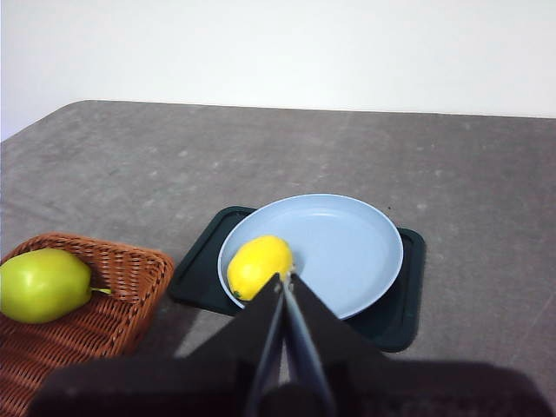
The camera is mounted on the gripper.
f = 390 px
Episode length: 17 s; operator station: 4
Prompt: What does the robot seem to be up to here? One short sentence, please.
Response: It seems to be moving fruit between the basket and the plate.

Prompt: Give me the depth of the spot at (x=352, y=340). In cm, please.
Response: About 8.6 centimeters from the camera.

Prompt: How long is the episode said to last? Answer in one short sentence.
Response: The episode lasts 17 seconds.

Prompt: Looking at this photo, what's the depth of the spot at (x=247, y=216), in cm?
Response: Depth: 48.5 centimeters.

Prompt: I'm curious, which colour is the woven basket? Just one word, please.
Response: Brown

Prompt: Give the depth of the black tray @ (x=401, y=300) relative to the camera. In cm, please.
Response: It's roughly 39.2 centimeters from the lens.

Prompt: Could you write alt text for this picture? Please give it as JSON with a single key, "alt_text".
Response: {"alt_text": "A robot gripper over a grey table with a yellow fruit on a light blue plate, a black tray under the plate, and a green fruit in a brown woven basket."}

